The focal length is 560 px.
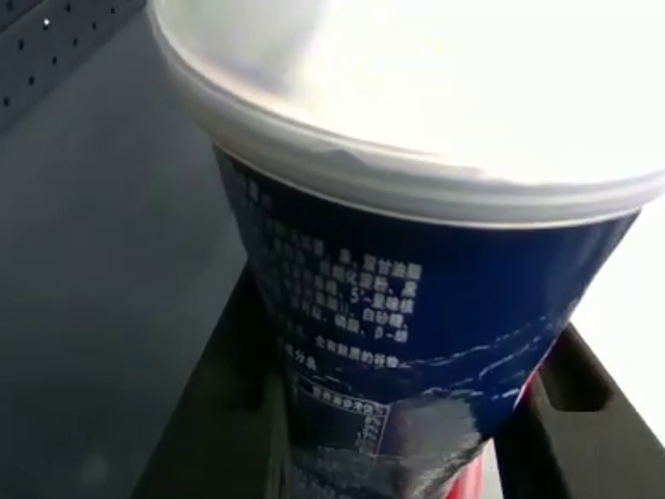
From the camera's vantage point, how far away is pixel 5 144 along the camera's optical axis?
0.347 m

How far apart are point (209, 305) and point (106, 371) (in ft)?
0.184

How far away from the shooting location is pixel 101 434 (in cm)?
23.4

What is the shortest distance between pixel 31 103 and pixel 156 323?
20.5 cm

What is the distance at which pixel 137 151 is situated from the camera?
13.88 inches

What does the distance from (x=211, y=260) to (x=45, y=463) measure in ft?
0.396

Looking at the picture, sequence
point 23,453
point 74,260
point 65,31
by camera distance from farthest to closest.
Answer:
point 65,31
point 74,260
point 23,453

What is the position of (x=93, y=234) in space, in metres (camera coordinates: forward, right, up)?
(0.304, -0.129, 0.008)

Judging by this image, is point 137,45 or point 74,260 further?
point 137,45

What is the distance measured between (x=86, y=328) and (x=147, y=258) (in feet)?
0.159

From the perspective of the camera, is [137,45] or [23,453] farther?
[137,45]

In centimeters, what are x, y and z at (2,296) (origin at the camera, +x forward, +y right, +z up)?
(27.4, -16.1, -2.3)

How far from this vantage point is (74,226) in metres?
0.307

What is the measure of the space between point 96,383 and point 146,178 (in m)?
0.135

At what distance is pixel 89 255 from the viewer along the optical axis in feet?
0.966

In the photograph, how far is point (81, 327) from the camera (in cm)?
26.6

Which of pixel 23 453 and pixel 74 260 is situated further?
pixel 74 260

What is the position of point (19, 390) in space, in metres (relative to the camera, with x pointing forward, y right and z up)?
(0.243, -0.136, -0.062)

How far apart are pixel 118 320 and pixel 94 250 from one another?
0.161ft

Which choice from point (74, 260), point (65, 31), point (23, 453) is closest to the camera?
point (23, 453)

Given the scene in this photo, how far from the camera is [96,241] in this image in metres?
0.301

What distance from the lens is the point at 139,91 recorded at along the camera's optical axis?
39.4 cm

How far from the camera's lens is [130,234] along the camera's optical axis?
1.004 feet
